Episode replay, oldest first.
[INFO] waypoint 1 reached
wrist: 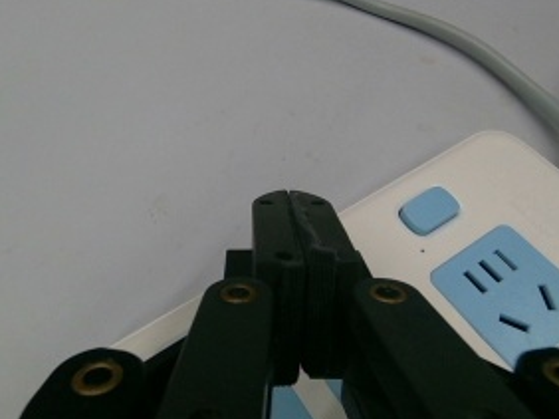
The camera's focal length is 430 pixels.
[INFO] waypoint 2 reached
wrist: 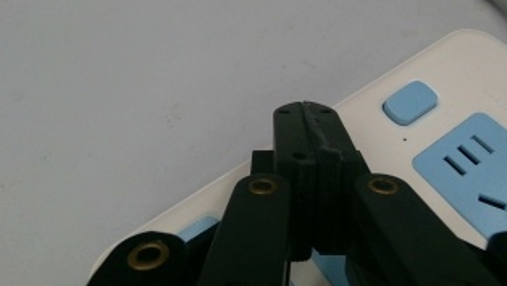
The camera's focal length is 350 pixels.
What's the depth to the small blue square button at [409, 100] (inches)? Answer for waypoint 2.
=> Close to 4.5 inches.
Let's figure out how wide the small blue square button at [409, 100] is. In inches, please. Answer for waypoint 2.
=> Close to 0.5 inches.
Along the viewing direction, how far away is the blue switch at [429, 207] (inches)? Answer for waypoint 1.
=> I'd say 5.1 inches.
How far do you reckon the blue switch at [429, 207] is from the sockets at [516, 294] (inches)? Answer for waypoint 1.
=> About 1.3 inches apart.
